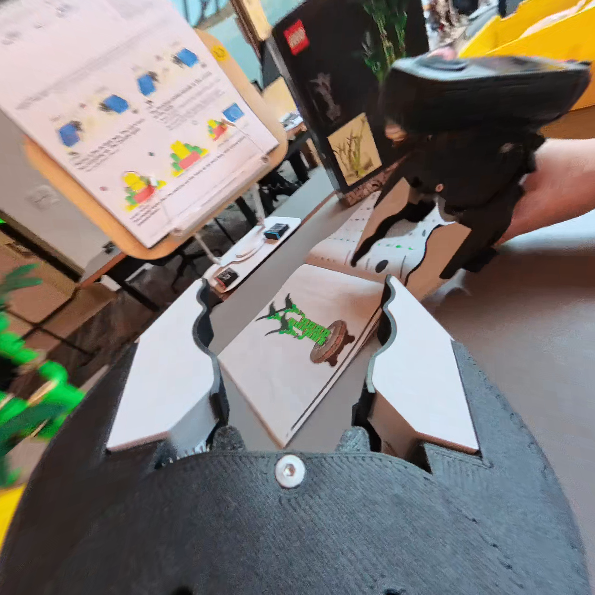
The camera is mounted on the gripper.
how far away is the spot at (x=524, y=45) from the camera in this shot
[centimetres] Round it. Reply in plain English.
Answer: Approximately 30 cm.
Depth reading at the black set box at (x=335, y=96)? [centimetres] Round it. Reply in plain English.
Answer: Roughly 36 cm.
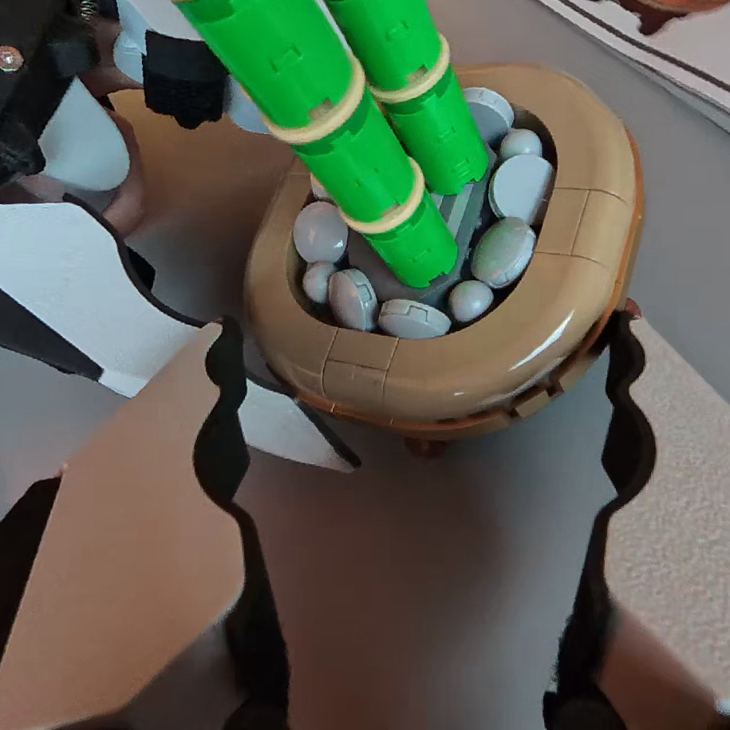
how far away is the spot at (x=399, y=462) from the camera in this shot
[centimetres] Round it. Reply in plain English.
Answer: Approximately 19 cm.
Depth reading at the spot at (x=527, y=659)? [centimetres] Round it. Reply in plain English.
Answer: Roughly 15 cm.
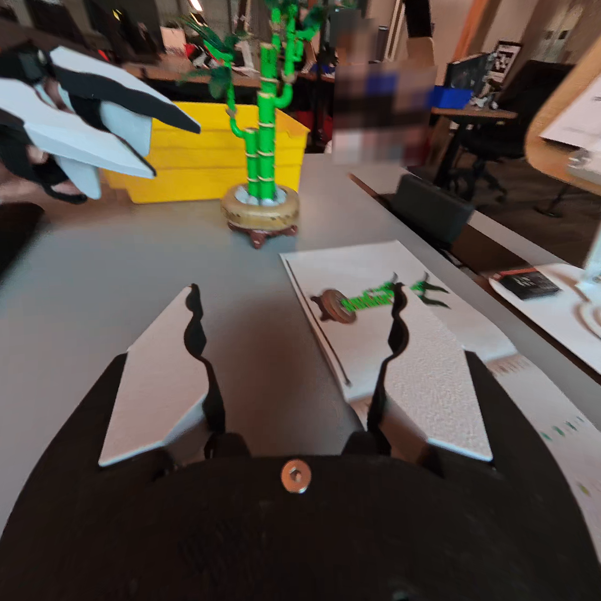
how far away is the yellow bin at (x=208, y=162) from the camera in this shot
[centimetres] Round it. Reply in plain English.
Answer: Approximately 38 cm.
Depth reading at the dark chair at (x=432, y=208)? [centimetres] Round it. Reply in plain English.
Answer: Roughly 37 cm.
